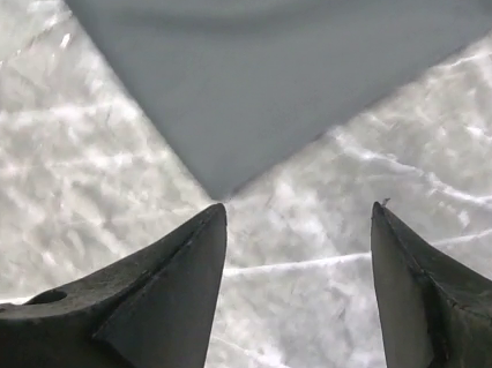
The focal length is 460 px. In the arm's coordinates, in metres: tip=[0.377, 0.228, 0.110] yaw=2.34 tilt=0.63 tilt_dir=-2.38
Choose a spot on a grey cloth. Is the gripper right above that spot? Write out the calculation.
Grey cloth: at (255, 12)
Spot straight below the gripper: (303, 150)
Gap right in the image ≈ -0.024 m
Gap up in the image ≈ 0.070 m
Image right, in the arm's axes = (cos(yaw), sin(yaw)) = (cos(2.34), sin(2.34)) = (-0.696, 0.718)
Image up, in the arm's axes = (-sin(yaw), cos(yaw)) = (-0.718, -0.696)
Move = gap right × image right + gap up × image up = -0.024 × (-0.696, 0.718) + 0.070 × (-0.718, -0.696) = (-0.034, -0.066) m
Target = tip + move = (0.377, 0.228) + (-0.034, -0.066) = (0.343, 0.162) m
Distance to move = √((-0.034)² + (-0.066)²) = 0.074 m
Lined up (within 0.02 m)? 0.074 ≥ 0.02, so no
